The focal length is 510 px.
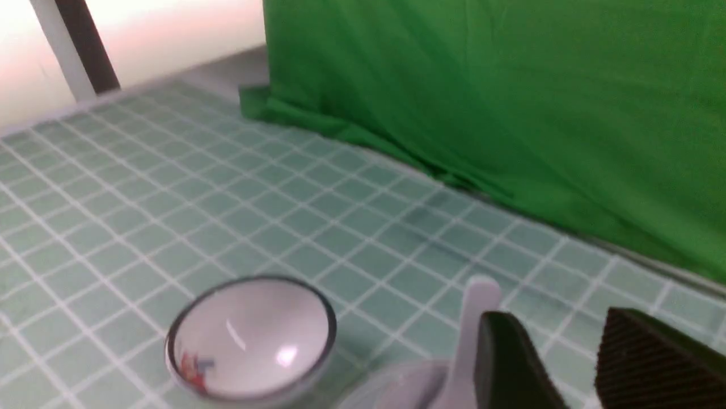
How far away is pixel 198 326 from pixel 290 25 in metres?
0.426

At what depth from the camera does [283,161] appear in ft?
2.033

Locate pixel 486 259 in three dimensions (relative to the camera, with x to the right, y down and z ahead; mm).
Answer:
(104, 42, 474)

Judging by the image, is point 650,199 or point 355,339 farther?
point 650,199

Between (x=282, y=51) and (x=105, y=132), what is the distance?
0.850 feet

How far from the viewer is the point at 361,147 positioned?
2.098 feet

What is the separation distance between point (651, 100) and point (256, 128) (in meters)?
0.470

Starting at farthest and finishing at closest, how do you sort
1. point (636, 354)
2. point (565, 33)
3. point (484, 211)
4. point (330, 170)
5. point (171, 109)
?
point (171, 109)
point (330, 170)
point (484, 211)
point (565, 33)
point (636, 354)

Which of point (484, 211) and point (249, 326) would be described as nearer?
point (249, 326)

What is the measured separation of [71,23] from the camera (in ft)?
4.059

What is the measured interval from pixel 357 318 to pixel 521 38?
0.281 m

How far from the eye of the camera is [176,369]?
32.9cm

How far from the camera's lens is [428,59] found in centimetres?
53.2

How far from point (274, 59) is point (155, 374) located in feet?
1.494

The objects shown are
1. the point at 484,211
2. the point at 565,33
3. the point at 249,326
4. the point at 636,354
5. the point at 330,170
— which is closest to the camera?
the point at 636,354

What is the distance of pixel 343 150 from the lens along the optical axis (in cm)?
63.6

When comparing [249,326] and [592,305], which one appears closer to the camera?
[249,326]

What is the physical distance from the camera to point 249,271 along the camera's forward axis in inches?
18.51

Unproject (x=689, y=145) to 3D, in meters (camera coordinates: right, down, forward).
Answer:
(0.246, -0.053, 0.402)

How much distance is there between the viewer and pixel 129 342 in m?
0.411

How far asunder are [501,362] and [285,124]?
632 mm

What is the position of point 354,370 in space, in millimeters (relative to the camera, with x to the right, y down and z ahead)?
(-14, 117, 386)

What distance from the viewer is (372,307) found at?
434mm
